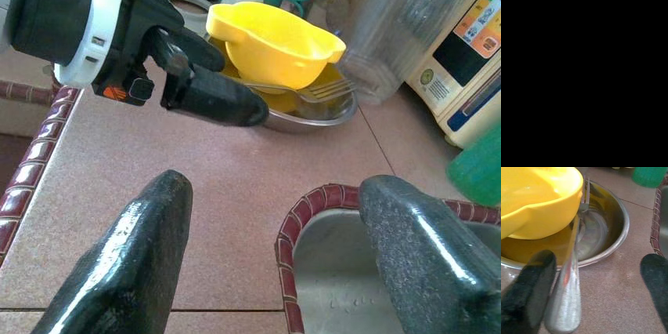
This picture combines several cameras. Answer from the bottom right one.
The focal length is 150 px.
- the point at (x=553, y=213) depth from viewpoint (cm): 12.0
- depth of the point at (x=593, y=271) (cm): 15.1
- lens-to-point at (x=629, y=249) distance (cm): 17.6
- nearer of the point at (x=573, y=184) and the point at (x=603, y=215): point at (x=573, y=184)
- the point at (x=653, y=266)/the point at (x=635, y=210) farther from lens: point at (x=635, y=210)
